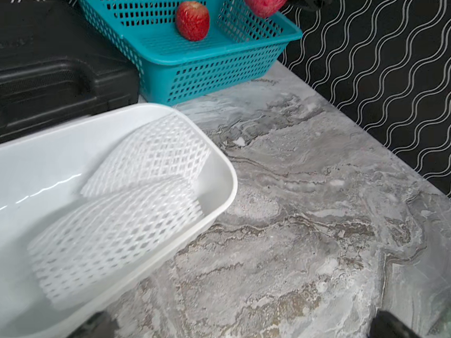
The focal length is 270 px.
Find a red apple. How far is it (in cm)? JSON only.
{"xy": [192, 17], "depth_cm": 53.1}
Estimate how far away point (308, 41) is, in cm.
65.2
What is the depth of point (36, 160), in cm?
25.5
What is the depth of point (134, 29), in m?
0.51
